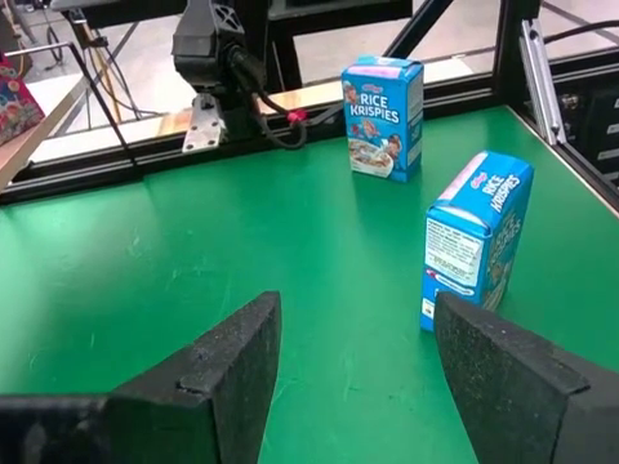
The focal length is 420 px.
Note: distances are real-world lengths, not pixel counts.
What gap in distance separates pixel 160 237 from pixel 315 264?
18.7 cm

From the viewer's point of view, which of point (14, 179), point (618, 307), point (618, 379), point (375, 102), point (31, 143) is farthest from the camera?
point (14, 179)

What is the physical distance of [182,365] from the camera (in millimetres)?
67

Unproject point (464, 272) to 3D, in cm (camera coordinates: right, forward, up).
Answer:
(9.5, 25.1, -2.5)

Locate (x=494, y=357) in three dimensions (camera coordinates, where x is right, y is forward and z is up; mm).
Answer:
(34, 74, -23)

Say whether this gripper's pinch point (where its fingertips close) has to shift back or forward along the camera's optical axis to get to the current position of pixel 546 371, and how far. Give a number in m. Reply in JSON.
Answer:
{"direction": "back", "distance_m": 0.046}

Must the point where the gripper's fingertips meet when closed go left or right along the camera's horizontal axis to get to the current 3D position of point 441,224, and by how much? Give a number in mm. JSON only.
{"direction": "right", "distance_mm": 64}

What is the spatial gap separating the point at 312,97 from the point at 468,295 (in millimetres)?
471

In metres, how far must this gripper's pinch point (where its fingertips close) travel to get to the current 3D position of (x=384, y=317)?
0.242

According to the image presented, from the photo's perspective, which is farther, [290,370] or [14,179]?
[14,179]

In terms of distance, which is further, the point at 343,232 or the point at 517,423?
the point at 343,232

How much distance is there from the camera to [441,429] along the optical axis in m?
0.269

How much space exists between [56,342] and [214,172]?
0.266 meters

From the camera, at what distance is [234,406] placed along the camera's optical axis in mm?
67

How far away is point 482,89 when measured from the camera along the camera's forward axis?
1.851ft

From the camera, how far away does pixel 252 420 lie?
0.256 feet

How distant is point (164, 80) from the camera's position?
293.1 cm

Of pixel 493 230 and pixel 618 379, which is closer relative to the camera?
pixel 618 379

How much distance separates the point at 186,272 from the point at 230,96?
236 mm

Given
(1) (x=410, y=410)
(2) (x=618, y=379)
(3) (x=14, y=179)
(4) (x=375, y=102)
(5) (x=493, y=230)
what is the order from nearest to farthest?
(2) (x=618, y=379) < (5) (x=493, y=230) < (1) (x=410, y=410) < (4) (x=375, y=102) < (3) (x=14, y=179)

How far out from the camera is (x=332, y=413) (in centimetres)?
29.0

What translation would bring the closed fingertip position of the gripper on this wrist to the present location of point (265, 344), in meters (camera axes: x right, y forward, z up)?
(-0.022, -0.024, -0.003)

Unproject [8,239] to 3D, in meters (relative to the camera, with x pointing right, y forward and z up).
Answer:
(-0.368, 0.516, -0.009)

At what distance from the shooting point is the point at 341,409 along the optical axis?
0.291 metres

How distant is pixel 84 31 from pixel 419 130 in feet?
2.794

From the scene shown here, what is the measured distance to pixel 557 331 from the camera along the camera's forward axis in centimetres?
30.5

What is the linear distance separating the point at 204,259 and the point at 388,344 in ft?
0.687
